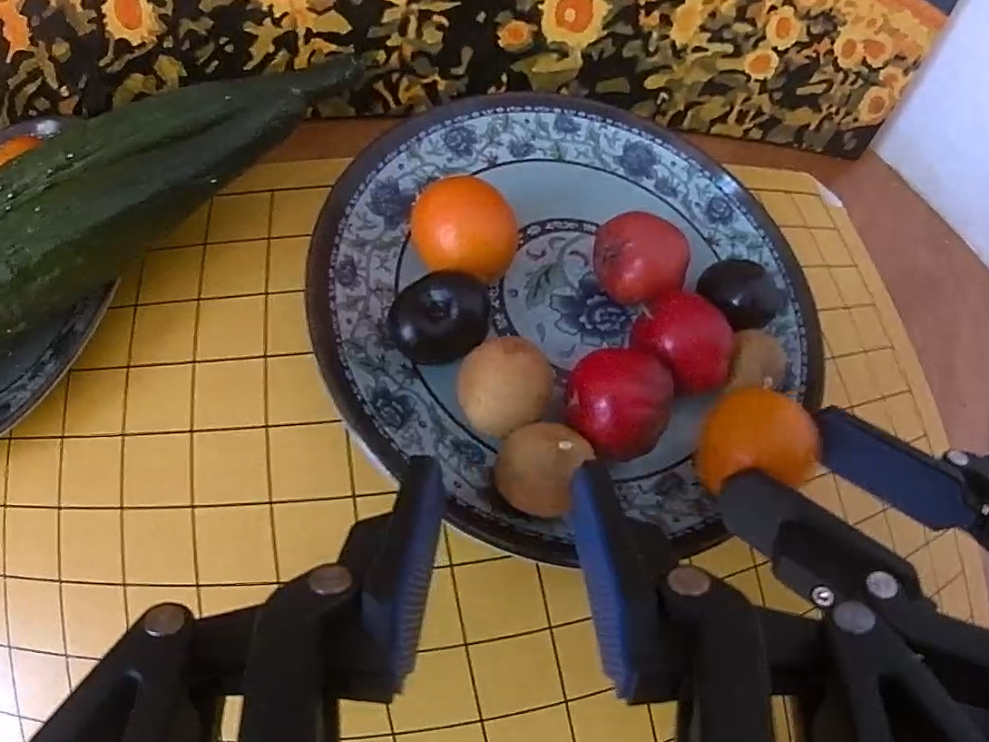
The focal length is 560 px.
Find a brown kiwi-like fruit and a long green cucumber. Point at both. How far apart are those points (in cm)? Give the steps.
Brown kiwi-like fruit: pixel (543, 468), depth ≈ 13.0 cm
Long green cucumber: pixel (64, 221), depth ≈ 11.5 cm
Offset in the image plane ≈ 14.3 cm
Depth offset = 13.0 - 11.5 = 1.5 cm
Distance = √(offset in the image plane² + depth offset²) = √(14.3² + 1.5²) = 14.4 cm
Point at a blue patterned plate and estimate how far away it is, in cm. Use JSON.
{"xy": [364, 257], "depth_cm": 16.9}
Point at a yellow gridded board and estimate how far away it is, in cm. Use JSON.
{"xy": [182, 366], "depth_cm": 15.1}
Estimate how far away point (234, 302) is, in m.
0.165
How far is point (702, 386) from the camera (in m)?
0.154
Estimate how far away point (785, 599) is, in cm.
15.1
